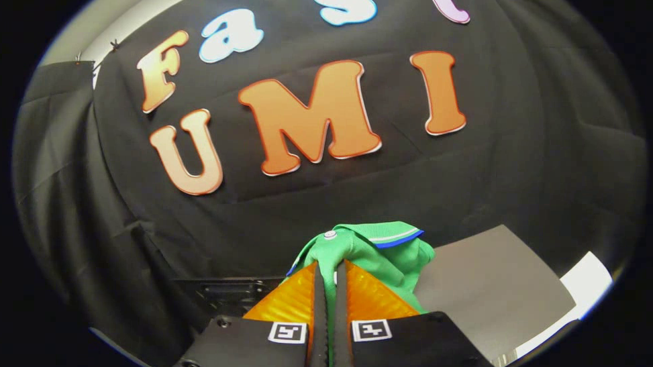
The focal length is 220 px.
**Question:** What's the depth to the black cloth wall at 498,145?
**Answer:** 642 mm from the camera.

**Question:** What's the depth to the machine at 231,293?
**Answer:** 475 mm from the camera.

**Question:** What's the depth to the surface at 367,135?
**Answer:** 657 mm from the camera.

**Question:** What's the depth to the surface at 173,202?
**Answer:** 797 mm from the camera.

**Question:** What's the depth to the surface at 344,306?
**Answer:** 88 mm from the camera.

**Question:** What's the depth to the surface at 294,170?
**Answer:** 712 mm from the camera.

